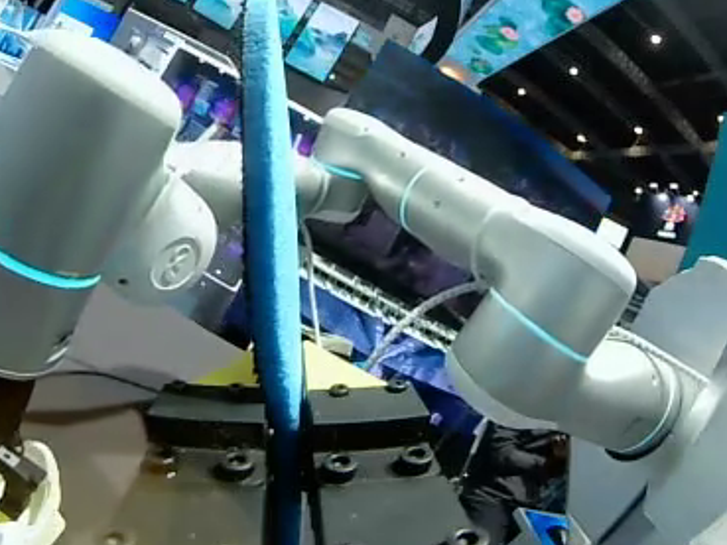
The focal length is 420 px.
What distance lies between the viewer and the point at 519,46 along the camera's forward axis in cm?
479.1

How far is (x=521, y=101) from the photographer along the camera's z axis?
6761 millimetres

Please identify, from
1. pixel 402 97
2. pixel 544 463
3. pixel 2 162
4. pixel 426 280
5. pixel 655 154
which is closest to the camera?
pixel 2 162

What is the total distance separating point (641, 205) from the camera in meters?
6.56

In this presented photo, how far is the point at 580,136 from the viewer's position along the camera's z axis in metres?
6.99

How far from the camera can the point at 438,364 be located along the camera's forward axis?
248.7cm

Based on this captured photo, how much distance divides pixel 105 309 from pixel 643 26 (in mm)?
5925

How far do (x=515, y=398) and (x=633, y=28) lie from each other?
578.1 centimetres

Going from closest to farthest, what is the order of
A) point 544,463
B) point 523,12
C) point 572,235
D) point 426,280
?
point 572,235 → point 544,463 → point 426,280 → point 523,12

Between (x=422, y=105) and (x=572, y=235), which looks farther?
(x=422, y=105)

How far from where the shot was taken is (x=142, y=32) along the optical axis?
17.594 feet

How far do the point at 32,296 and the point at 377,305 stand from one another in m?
2.44

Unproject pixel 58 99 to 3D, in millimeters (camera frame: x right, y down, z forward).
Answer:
(-131, -70, 133)

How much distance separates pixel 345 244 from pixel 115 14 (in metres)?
6.37

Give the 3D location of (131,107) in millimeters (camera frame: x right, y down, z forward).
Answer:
(-105, -72, 156)

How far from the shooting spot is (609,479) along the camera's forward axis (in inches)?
16.03

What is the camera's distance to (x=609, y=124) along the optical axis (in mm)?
6140

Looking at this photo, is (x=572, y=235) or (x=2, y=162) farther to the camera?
(x=572, y=235)

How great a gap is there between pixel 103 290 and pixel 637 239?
7.55m

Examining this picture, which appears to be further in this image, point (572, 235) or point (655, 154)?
point (655, 154)

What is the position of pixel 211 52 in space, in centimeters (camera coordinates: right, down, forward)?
(-247.5, -360.7, 586.0)

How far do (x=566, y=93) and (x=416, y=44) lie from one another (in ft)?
9.10

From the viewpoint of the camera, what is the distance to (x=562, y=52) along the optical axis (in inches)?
204.39
